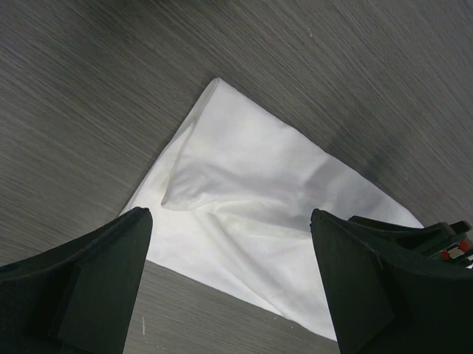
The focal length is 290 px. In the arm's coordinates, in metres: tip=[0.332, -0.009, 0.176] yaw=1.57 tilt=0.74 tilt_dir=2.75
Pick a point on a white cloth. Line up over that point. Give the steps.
White cloth: pixel (232, 191)
Where the gripper would land: (182, 167)
Offset right in the picture: about 0.054 m
Offset up in the picture: about -0.030 m
Picture right, in the arm's axes = (cos(yaw), sin(yaw)) = (cos(1.57), sin(1.57)) = (0.001, 1.000)
Picture up, in the arm's axes = (-sin(yaw), cos(yaw)) = (-1.000, 0.001)
Move = offset right * picture right + offset up * picture up = 0.054 * (0.001, 1.000) + (-0.030) * (-1.000, 0.001) = (0.030, 0.054) m
Goal = tip + move = (0.332, -0.009) + (0.030, 0.054) = (0.362, 0.045) m
Distance to move = sqrt(0.030^2 + 0.054^2) = 0.062 m
Already lined up (within 0.02 m)? 0.062 >= 0.02, so no
